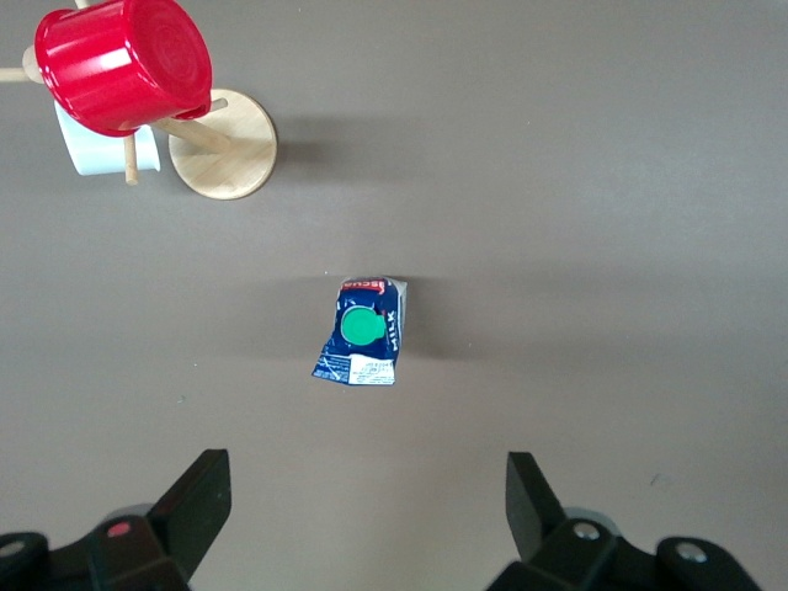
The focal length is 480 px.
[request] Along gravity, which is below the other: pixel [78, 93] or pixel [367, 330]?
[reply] pixel [367, 330]
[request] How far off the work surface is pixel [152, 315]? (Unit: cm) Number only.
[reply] 0.0
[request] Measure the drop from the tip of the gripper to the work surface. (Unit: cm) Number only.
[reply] 42.9
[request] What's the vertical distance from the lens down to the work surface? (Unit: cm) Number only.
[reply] 58.1
